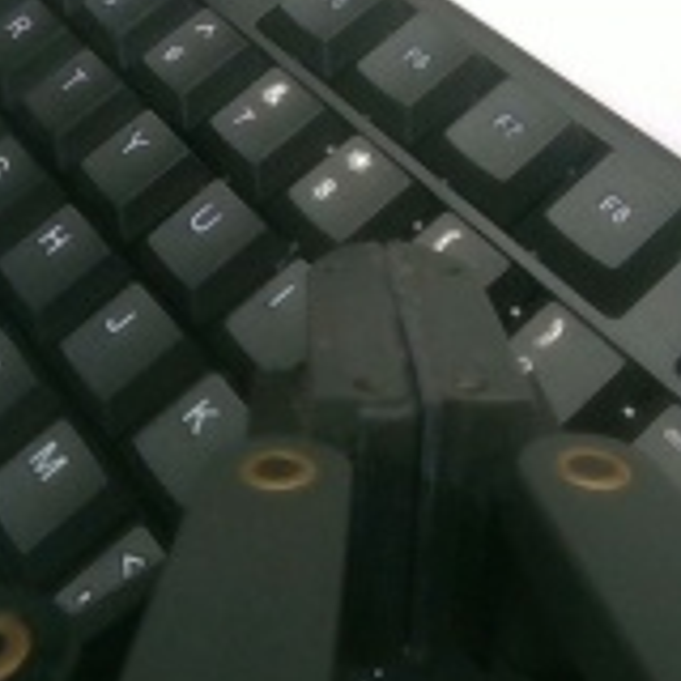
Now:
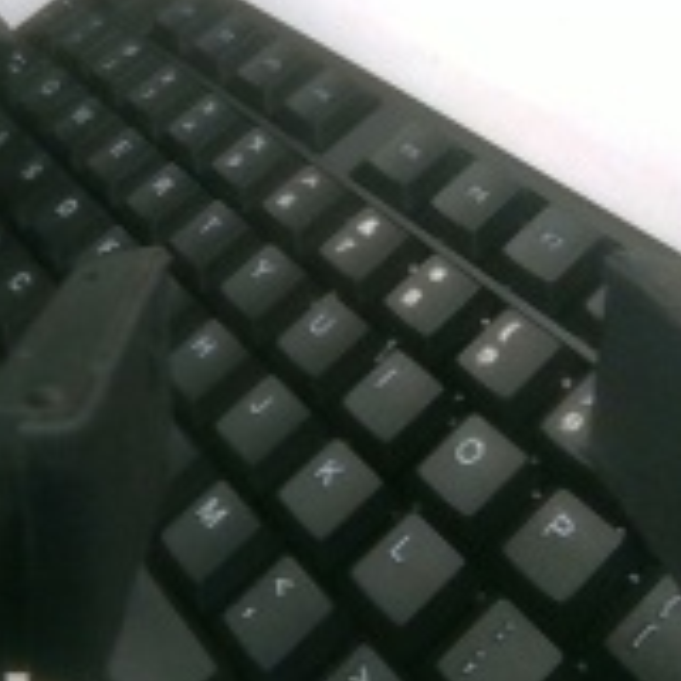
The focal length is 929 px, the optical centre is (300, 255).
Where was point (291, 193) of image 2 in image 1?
[181, 45]
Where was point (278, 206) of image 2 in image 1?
[163, 60]
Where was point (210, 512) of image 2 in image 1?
[46, 460]
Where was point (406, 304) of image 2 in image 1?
[316, 198]
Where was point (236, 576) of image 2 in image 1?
[73, 545]
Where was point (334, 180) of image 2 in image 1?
[236, 31]
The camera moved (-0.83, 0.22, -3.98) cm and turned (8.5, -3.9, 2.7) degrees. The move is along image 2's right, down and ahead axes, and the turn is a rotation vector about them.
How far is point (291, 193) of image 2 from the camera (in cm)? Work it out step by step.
Match in image 1: (181, 45)
Lens distortion: small
Without the rotation = (181, 45) rotated by (-8.5, 3.9, -2.7) degrees = (240, 191)
Disparity in x = 240 - 291 = -51 px
Pixels from centre = 240 - 300 = -60 px
Depth = (focal length * move right - pixels from centre * move ahead) / disparity = (929 * (-0.83) - (-60) * (-3.98)) / (-51) = (-771.07 - 238.8) / (-51) = -1009.87 / (-51) = 19.8 cm
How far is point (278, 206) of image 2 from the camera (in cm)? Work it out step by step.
Match in image 1: (163, 60)
Lens distortion: small
Without the rotation = (163, 60) rotated by (-8.5, 3.9, -2.7) degrees = (224, 206)
Disparity in x = 224 - 278 = -54 px
Pixels from centre = 224 - 300 = -76 px
Depth = (focal length * move right - pixels from centre * move ahead) / disparity = (929 * (-0.83) - (-76) * (-3.98)) / (-54) = (-771.07 - 302.48) / (-54) = -1073.55 / (-54) = 19.9 cm
